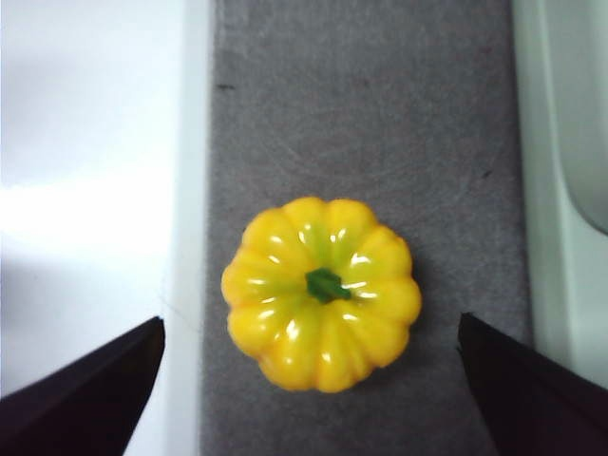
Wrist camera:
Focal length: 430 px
Looking at the pumpkin at (321, 296) and the spot at (300, 413), the one further back is the spot at (300, 413).
As for the spot at (288, 190) and the spot at (22, 421), the farther away is the spot at (288, 190).
Taking depth into account, the spot at (300, 413) and the pumpkin at (321, 296) are 8 centimetres apart.
Along the camera's viewing axis, the spot at (250, 227) is 17 centimetres out.
Relative to the camera, the spot at (198, 17) sits at a depth of 23 centimetres.
Looking through the camera, the spot at (75, 243) is about 21 centimetres away.
